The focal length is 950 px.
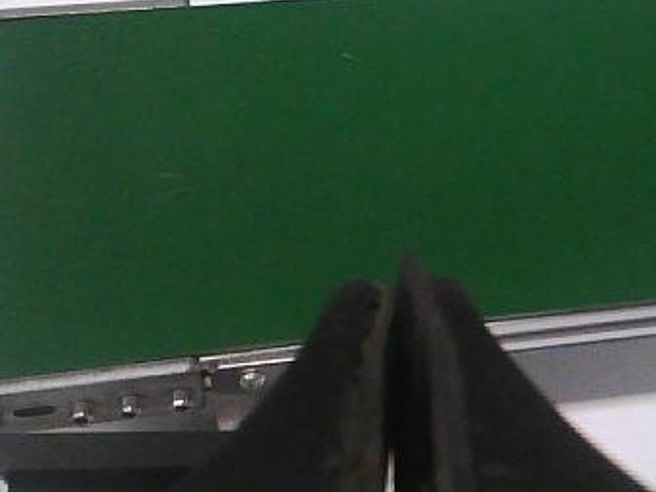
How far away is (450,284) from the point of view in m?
0.120

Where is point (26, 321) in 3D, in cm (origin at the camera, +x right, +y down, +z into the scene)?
(-9.1, 2.2, 30.3)

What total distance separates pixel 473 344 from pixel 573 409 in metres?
0.276

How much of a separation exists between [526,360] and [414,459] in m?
0.230

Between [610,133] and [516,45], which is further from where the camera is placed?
[516,45]

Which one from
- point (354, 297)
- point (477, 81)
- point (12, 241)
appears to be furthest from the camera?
point (477, 81)

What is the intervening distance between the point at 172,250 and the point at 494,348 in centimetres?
22.8

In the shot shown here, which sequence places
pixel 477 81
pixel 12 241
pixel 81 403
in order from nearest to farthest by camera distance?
pixel 81 403, pixel 12 241, pixel 477 81

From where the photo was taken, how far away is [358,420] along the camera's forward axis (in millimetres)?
85

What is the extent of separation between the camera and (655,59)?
356 millimetres

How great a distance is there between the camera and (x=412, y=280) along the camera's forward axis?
11.9cm

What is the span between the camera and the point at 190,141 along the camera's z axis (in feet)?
1.115

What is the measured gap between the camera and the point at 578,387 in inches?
13.92

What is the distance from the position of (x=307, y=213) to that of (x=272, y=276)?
0.026m

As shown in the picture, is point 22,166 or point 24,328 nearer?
point 24,328

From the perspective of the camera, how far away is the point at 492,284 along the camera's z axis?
0.308 m

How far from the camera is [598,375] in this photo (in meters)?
0.348

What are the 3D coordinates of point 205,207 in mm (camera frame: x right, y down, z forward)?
(-41, -13, 325)

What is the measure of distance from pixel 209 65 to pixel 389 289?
125mm

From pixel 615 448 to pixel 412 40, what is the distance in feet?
0.550

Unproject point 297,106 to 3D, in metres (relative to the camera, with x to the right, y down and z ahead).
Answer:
(-0.011, -0.051, 0.348)

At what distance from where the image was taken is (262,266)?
31.3 cm
